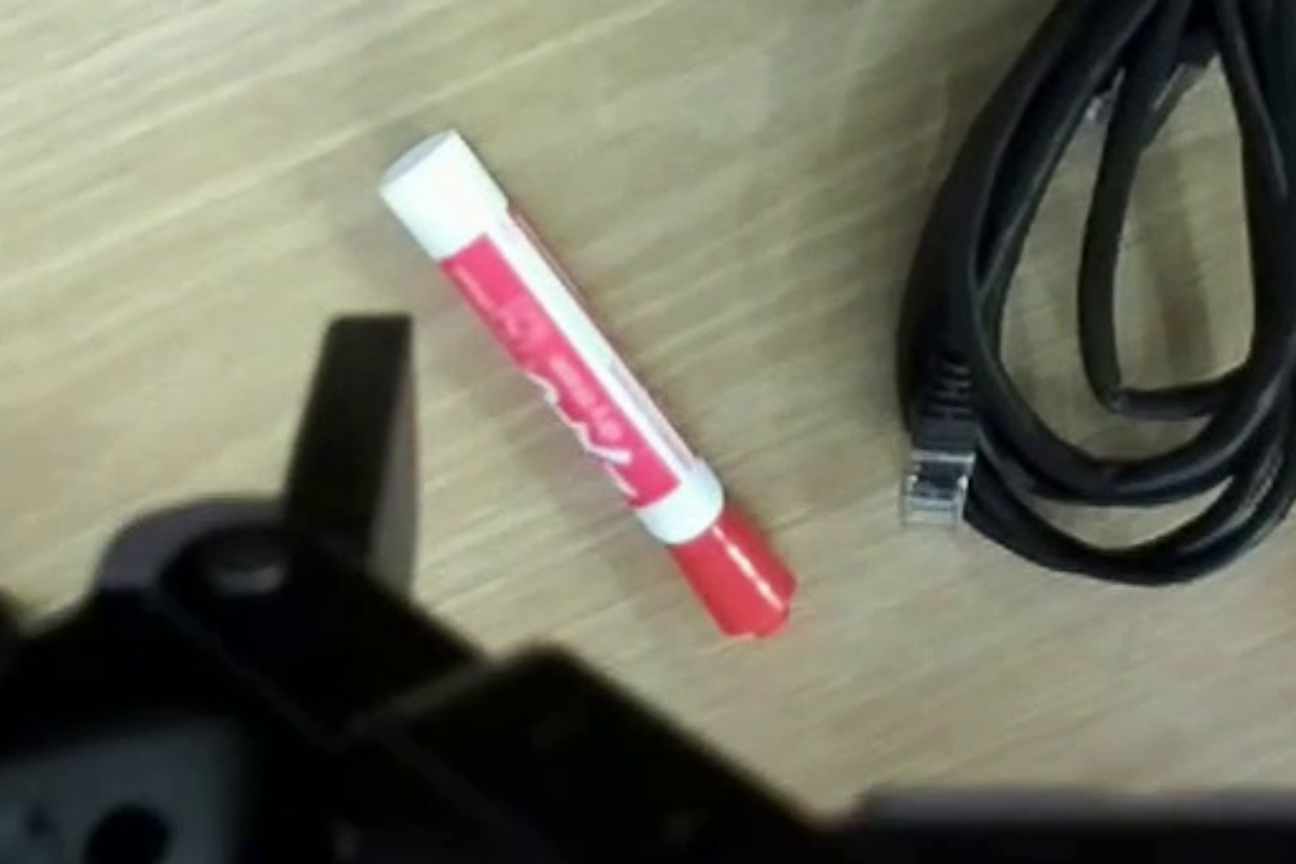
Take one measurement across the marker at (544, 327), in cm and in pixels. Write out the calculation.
Real size ≈ 12.2 cm
Opposite edges: (411, 154), (777, 629)
Size in the image = √((777 - 411)² + (629 - 154)²) = 600 px
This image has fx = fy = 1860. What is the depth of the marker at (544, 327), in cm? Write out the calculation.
Depth = focal length · real size / size in the image = 1860 · 12.2 / 600 = 37.8 cm
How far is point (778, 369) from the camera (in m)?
0.372
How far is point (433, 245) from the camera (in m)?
0.349
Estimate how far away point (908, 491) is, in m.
0.363
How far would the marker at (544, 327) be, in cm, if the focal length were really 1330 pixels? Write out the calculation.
Depth = focal length · real size / size in the image = 1330 · 12.2 / 600 = 27.0 cm
